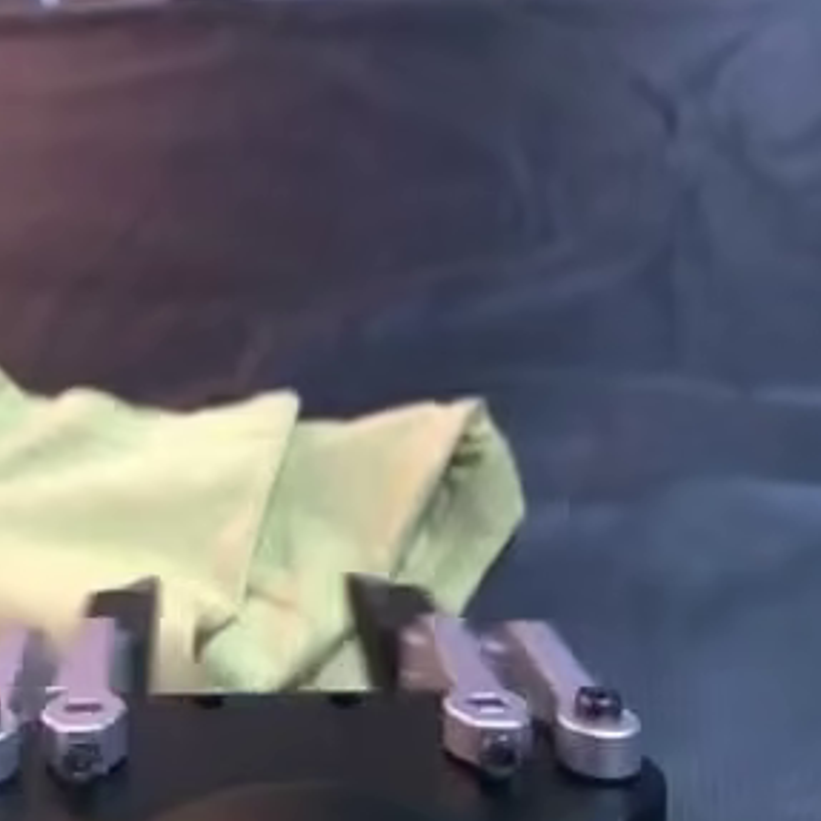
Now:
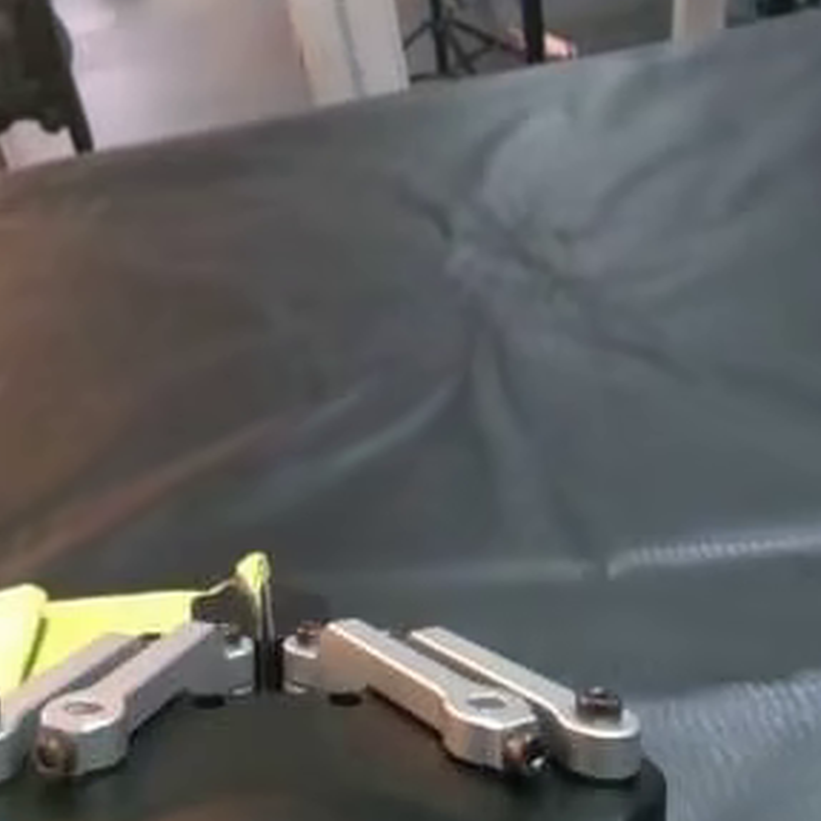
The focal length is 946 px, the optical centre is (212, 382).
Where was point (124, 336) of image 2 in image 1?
[380, 163]
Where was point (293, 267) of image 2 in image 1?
[531, 131]
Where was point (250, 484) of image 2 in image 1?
[478, 295]
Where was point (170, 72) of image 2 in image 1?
out of view
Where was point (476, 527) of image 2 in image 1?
[653, 354]
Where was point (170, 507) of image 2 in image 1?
[413, 300]
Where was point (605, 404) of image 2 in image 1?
[776, 285]
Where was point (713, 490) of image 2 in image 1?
out of view
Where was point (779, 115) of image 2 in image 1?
out of view
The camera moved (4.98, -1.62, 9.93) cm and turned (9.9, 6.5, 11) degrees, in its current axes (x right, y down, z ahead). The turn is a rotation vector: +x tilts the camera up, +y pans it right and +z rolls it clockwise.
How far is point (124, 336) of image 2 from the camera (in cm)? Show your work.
Same point in image 1: (380, 163)
Lens distortion: small
Without the rotation = (380, 163) rotated by (-9.9, -6.5, -11) degrees = (241, 314)
Parallax in x = 241 - 124 = 117 px
Pixels from centre = 241 - 212 = 29 px
Depth = (focal length * move right - pixels from centre * move ahead) / parallax = (946 * 4.98 - 29 * 9.93) / 117 = (4711.08 - 287.97) / 117 = 4423.11 / 117 = 37.8 cm
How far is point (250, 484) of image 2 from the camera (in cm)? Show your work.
Same point in image 1: (478, 295)
Lens distortion: small
Without the rotation = (478, 295) rotated by (-9.9, -6.5, -11) degrees = (359, 420)
Parallax in x = 359 - 250 = 109 px
Pixels from centre = 359 - 212 = 147 px
Depth = (focal length * move right - pixels from centre * move ahead) / parallax = (946 * 4.98 - 147 * 9.93) / 109 = (4711.08 - 1459.71) / 109 = 3251.37 / 109 = 29.8 cm
